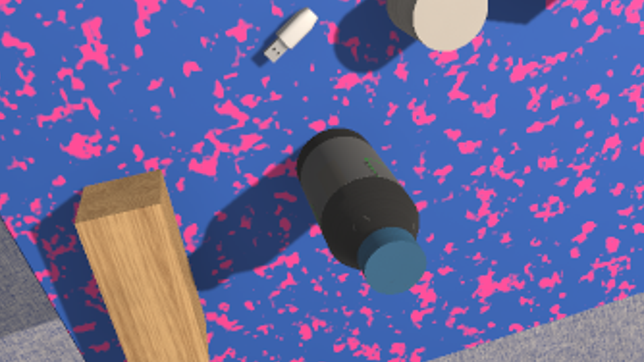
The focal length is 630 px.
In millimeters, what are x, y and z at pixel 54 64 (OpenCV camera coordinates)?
(-151, -66, 341)

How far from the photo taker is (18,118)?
1.143 ft

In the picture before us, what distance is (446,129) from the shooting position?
1.360 feet

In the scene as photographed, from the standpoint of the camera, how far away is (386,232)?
303mm

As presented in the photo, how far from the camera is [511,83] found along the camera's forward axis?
1.348ft

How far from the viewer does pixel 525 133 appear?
429 millimetres

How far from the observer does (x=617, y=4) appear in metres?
0.404

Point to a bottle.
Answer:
(361, 210)

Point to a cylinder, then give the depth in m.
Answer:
(436, 4), 0.331 m

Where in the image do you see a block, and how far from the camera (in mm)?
(143,274), 357 mm

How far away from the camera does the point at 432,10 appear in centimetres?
33.2

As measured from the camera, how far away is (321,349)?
1.549 ft

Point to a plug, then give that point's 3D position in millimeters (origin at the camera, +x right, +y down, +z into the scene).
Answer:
(292, 33), at (-18, -82, 352)
